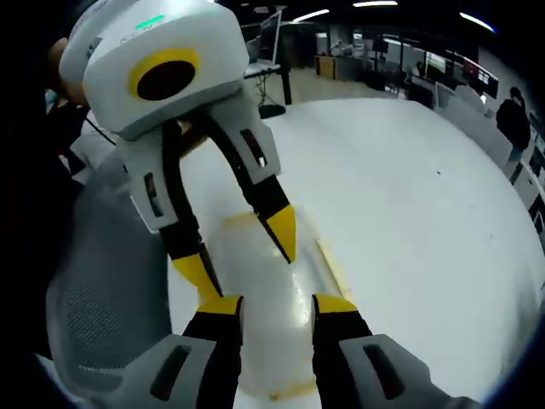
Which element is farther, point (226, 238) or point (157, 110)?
point (226, 238)

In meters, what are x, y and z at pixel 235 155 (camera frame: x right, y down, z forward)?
(-0.025, -0.035, 0.108)

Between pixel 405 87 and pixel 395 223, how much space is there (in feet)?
16.560

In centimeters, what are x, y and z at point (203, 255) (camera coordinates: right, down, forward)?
(-4.8, 3.0, 11.2)

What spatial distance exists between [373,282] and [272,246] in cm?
14.7

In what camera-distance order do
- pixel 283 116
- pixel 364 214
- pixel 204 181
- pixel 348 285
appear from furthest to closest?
1. pixel 283 116
2. pixel 204 181
3. pixel 364 214
4. pixel 348 285

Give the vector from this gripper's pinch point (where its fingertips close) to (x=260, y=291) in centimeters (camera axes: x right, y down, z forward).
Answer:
(-3.0, 4.6, 8.1)

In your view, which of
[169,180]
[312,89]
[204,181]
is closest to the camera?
[169,180]

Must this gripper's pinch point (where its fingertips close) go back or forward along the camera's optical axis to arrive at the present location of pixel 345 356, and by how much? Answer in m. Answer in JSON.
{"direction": "back", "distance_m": 0.083}

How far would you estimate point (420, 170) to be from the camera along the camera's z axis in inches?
12.03

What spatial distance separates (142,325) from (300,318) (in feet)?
0.722

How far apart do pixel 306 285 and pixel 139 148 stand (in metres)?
0.216

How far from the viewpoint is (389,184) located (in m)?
0.290

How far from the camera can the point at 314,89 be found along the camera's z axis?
3.027 meters

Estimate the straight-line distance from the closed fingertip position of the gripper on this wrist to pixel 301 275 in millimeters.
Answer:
95

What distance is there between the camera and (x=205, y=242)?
263mm

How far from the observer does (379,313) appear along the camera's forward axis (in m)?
0.166

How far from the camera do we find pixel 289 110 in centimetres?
55.2

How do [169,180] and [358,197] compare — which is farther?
[358,197]

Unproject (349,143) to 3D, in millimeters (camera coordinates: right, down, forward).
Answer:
(177, -159, 384)

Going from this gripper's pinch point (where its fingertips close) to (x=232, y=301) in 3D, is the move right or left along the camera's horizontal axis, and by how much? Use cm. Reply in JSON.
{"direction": "left", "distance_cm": 3.6}

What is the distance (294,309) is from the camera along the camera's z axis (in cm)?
19.0

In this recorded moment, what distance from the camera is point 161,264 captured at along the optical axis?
254 mm

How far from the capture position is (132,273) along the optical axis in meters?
0.203

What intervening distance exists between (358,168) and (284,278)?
0.830 feet

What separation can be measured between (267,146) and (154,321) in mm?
277

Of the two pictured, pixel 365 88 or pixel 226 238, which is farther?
pixel 365 88
